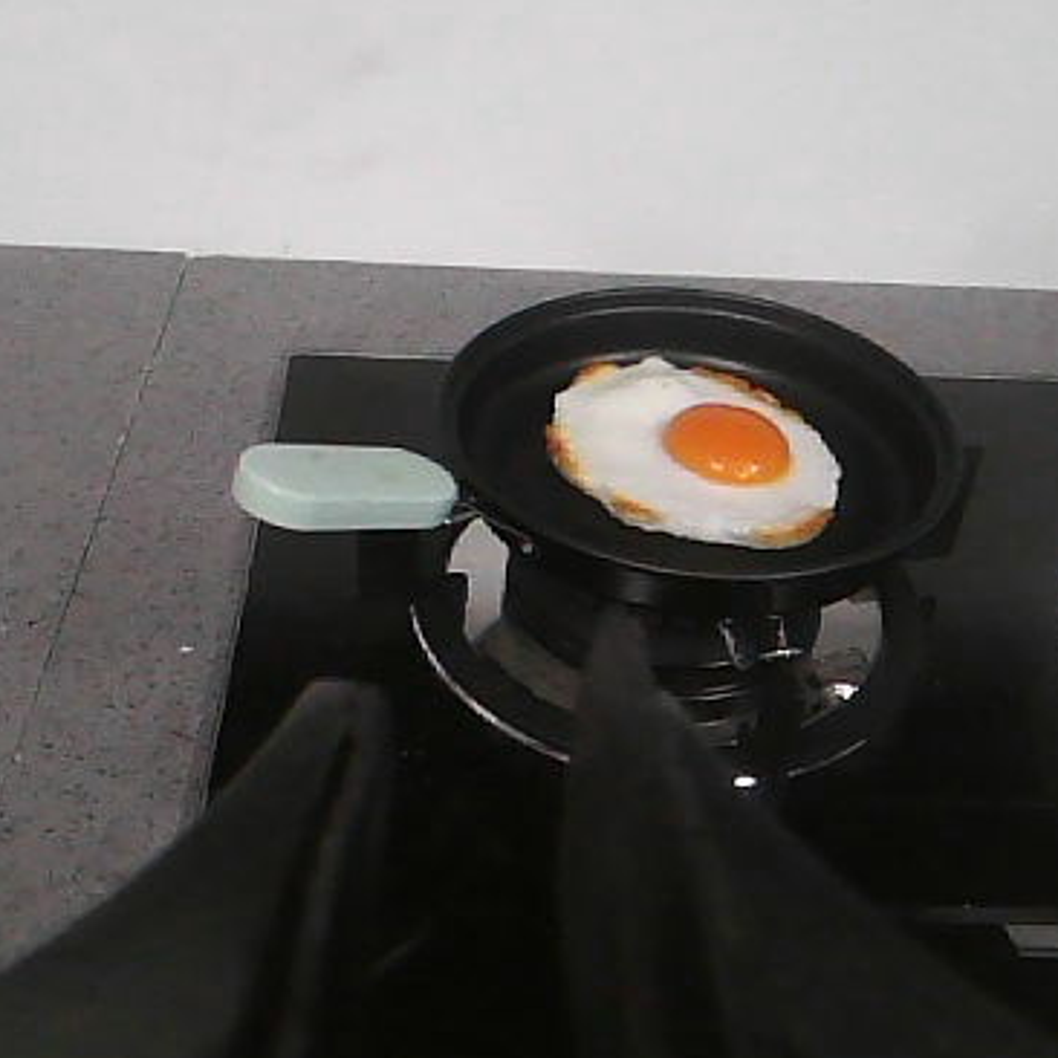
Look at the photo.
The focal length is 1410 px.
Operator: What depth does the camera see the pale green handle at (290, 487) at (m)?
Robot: It's about 0.355 m away.
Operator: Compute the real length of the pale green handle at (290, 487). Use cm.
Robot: I make the pale green handle at (290, 487) about 6.2 cm.
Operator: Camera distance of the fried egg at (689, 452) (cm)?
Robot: Maybe 45.0 cm.
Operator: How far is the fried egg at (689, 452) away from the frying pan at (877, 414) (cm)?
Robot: That's roughly 6.9 cm.
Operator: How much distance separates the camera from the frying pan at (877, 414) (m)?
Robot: About 0.470 m from the camera.
